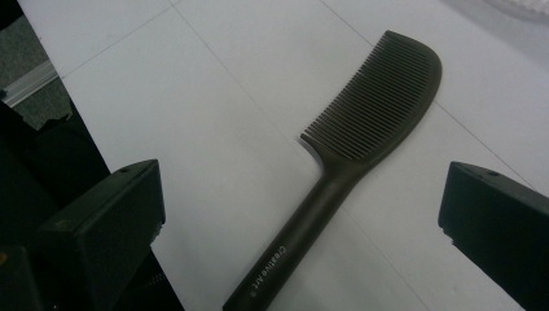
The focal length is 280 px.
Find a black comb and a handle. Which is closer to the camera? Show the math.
Black comb: at (376, 110), depth ≈ 18.0 cm
Handle: at (254, 294), depth ≈ 14.1 cm
Comparison: 14.1 < 18.0
Closer: handle
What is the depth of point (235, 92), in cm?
20.2
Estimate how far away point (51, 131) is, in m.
0.295
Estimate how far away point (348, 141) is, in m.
0.174
